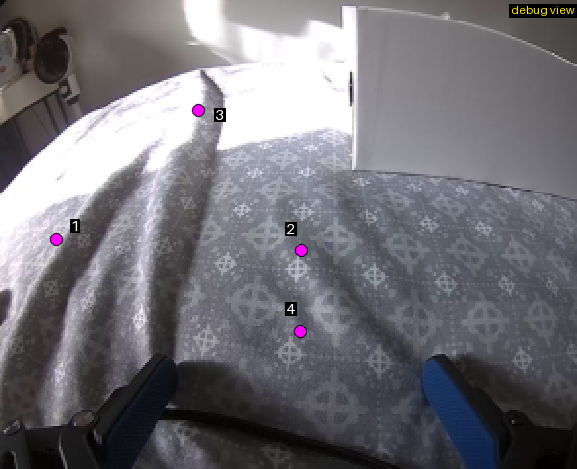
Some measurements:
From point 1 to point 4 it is 19.7 centimetres.
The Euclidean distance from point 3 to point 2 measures 23.4 centimetres.
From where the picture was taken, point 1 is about 17.9 centimetres away.
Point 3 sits 30.1 centimetres from the camera.
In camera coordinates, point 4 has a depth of 12.4 centimetres.
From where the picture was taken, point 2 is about 15.4 centimetres away.
